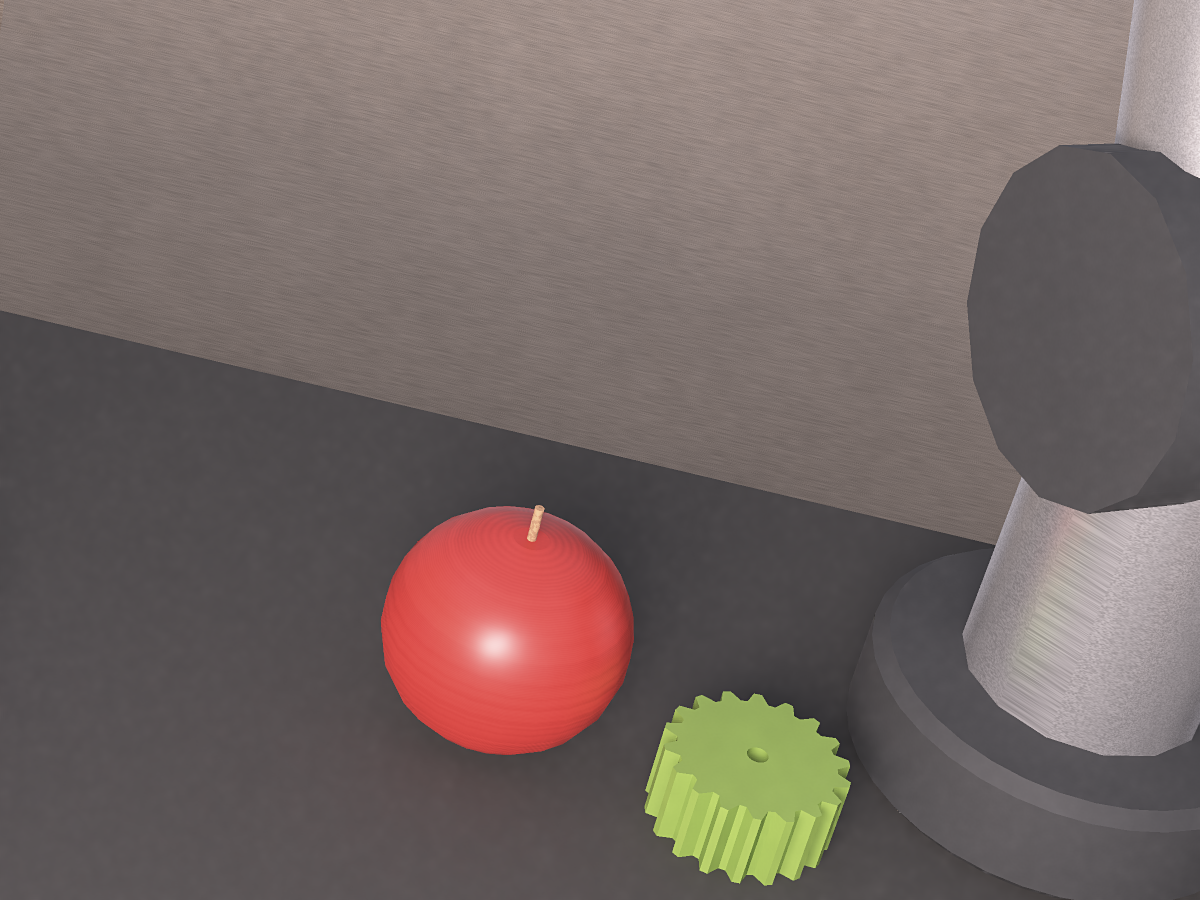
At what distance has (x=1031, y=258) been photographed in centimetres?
72.9

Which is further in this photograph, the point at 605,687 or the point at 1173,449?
the point at 605,687

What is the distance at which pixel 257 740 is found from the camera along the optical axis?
757 mm

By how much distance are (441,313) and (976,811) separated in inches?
50.09

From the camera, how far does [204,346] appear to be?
203.8 cm

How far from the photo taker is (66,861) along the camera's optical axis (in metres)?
0.70

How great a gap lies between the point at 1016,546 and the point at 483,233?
1.23 m

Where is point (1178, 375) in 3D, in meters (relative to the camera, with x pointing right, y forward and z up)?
(0.138, 0.681, 0.018)

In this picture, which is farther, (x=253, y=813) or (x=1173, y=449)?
(x=253, y=813)

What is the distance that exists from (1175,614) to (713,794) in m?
0.13

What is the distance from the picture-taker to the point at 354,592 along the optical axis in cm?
81.8

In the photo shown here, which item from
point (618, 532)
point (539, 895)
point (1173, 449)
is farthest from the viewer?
point (618, 532)

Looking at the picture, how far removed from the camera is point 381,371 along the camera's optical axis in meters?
2.04

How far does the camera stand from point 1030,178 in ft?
2.38

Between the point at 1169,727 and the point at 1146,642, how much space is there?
3.5 cm

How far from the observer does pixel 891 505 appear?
2.06 m

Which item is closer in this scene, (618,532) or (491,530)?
(491,530)

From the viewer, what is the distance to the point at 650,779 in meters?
0.77

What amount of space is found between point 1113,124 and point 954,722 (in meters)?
1.17

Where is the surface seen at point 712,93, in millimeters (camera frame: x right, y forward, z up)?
(75, 1895, 236)

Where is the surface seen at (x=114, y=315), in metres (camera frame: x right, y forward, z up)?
(-0.345, 2.030, 0.095)

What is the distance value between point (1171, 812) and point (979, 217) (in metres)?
1.20

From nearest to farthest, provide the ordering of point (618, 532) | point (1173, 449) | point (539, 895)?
point (1173, 449)
point (539, 895)
point (618, 532)
